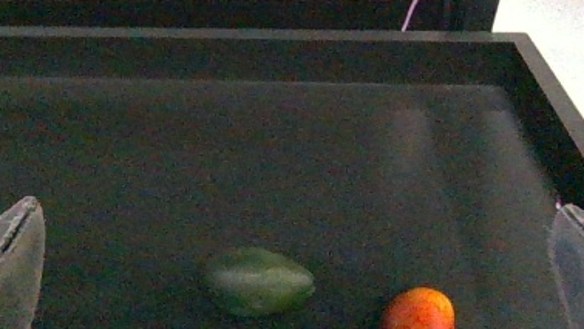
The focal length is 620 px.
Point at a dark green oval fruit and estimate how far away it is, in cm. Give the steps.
Pixel: (251, 280)
Opposite edges: (206, 281), (312, 281)
Apparent span = 312 - 206 = 106 px
Physical span ≈ 9.3 cm
Depth = focal length · physical span / apparent span = 620 · 9.3 / 106 = 54.4 cm
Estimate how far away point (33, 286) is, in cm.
9.6
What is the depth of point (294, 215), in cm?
64.7
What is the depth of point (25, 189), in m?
0.689
